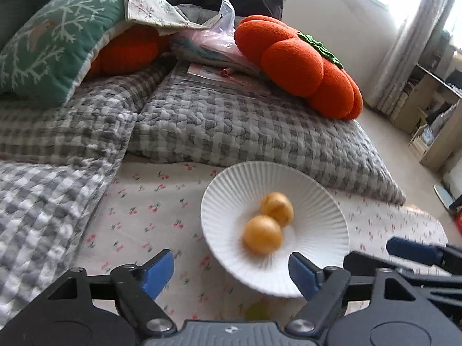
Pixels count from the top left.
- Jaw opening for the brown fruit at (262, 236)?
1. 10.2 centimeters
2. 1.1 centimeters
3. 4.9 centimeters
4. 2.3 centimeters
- 3. 4.9 centimeters
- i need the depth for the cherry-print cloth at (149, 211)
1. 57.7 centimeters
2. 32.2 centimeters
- 2. 32.2 centimeters
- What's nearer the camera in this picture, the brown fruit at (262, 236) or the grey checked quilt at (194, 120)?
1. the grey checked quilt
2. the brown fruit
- 2. the brown fruit
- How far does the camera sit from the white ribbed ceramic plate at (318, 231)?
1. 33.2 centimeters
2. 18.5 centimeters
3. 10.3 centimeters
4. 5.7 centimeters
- 1. 33.2 centimeters
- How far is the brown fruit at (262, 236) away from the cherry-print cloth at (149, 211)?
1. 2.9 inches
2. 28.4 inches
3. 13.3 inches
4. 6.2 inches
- 4. 6.2 inches
